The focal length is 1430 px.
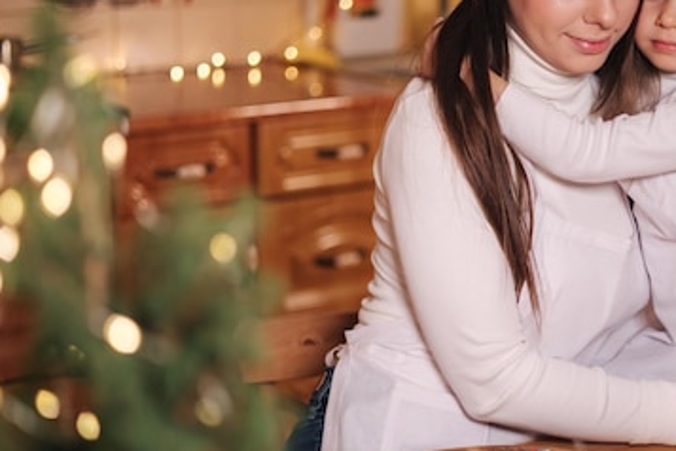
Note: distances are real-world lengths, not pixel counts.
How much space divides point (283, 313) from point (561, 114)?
1745 mm

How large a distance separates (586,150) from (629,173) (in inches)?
2.7

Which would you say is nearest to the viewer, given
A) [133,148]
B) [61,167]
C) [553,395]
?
[61,167]

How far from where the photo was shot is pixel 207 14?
12.2 ft

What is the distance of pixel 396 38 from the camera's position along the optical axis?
3946 millimetres

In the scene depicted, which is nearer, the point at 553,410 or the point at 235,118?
the point at 553,410

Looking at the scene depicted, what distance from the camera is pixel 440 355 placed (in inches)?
59.4

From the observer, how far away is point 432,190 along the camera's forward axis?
148 centimetres

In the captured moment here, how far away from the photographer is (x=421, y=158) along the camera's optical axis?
1494 millimetres

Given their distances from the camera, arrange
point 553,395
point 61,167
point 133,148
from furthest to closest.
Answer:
point 133,148
point 553,395
point 61,167

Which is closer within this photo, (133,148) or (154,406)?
(154,406)

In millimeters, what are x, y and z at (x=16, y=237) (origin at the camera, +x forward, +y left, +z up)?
(542, 119, -4)

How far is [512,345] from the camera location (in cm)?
147

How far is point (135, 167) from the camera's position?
3.08m

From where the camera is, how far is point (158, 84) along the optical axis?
137 inches

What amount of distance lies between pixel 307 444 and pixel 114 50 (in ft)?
6.91

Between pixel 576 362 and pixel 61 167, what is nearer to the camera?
pixel 61 167

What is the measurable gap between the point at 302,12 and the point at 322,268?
0.82m

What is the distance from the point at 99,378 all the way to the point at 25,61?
17cm

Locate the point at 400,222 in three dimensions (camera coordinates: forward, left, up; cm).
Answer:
(149, -7, 0)

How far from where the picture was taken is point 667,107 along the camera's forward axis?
1595mm

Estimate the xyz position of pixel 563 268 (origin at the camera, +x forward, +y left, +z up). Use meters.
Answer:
(1.60, -0.25, -0.05)

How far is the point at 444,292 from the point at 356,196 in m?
1.92
